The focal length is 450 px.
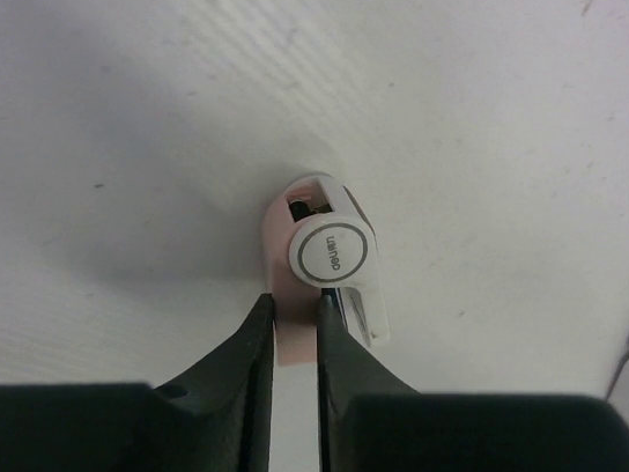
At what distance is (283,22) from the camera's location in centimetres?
12.4

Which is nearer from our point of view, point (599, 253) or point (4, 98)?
point (4, 98)

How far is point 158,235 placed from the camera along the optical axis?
141 millimetres

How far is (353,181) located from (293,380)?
3.60 inches

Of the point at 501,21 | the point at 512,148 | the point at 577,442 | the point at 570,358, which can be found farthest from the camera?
the point at 570,358

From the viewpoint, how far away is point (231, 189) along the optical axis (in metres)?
0.142

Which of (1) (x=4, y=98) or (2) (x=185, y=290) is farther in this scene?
(2) (x=185, y=290)

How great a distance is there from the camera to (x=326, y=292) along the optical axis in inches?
5.60

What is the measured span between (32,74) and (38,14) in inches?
0.54

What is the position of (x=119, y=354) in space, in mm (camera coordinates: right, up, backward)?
(-68, -42, -156)

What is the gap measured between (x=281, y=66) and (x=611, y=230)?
0.184 meters

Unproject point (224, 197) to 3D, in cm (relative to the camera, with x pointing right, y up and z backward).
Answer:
(-2.8, 1.2, -14.2)

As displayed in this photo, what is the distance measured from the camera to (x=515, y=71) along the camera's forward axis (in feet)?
0.514

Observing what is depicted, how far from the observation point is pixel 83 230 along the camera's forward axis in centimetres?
13.2

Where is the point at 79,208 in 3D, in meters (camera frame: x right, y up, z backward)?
(-0.067, 0.008, -0.129)

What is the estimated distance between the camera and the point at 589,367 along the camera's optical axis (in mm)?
279

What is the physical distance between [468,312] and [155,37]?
17.1 centimetres

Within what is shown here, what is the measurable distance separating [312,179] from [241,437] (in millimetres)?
92

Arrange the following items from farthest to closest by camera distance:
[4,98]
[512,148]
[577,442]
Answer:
1. [512,148]
2. [4,98]
3. [577,442]

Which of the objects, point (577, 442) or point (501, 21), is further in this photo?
point (501, 21)

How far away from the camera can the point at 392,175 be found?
0.524 feet

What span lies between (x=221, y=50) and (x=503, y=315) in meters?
0.178

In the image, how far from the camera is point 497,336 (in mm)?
228
